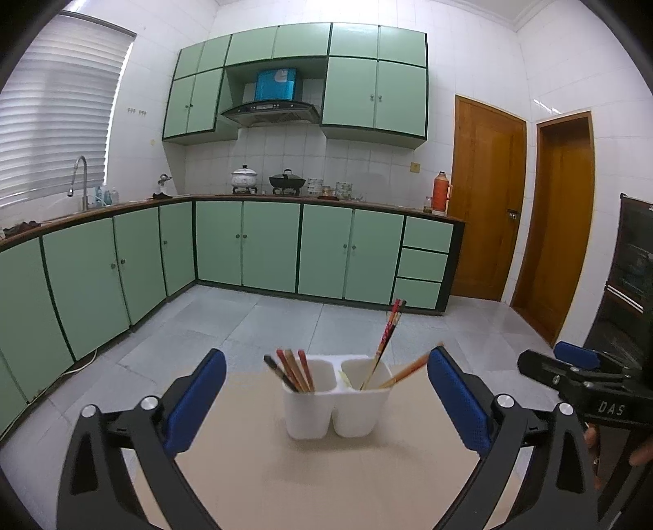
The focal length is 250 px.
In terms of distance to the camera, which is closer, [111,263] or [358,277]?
[111,263]

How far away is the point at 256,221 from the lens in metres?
1.793

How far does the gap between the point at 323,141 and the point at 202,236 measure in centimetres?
134.4

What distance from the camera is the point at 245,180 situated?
1.895 m

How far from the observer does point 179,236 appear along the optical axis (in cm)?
169.9

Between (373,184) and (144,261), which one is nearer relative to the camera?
(144,261)

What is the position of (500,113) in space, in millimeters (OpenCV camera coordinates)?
(1729, -1630, 1623)

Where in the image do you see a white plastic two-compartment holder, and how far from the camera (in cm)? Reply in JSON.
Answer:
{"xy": [336, 401], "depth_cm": 29.9}

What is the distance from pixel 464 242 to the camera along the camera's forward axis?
214.1 cm

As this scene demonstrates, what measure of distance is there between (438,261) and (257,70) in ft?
7.308

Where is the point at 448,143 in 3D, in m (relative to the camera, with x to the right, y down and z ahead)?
(1.117, -1.223, 1.852)

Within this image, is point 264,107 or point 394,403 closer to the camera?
point 394,403

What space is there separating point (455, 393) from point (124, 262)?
5.342 ft

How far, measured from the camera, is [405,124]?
149.9cm

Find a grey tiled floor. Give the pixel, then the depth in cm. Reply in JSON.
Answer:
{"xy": [253, 321], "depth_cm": 158.7}

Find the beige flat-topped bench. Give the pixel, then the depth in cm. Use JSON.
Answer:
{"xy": [326, 468], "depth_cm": 28.2}

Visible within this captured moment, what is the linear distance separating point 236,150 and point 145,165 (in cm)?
91.7

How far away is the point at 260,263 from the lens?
190.2 cm

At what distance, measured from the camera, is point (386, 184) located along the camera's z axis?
6.804ft

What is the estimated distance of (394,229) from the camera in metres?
1.680
